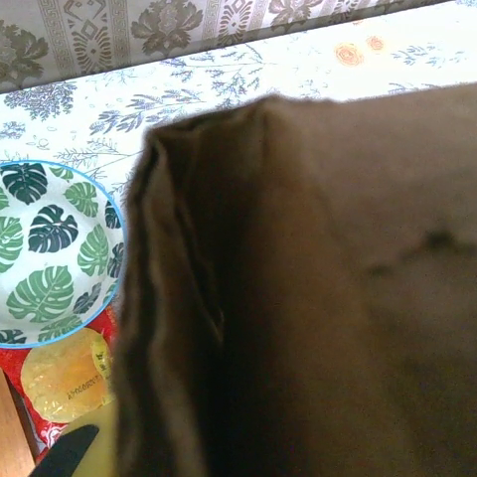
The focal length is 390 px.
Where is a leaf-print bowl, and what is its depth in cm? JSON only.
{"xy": [22, 245], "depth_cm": 28.5}
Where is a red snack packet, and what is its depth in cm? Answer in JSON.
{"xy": [65, 375], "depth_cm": 25.2}
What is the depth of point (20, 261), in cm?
28.1
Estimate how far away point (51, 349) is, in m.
0.256
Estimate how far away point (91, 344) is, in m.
0.267
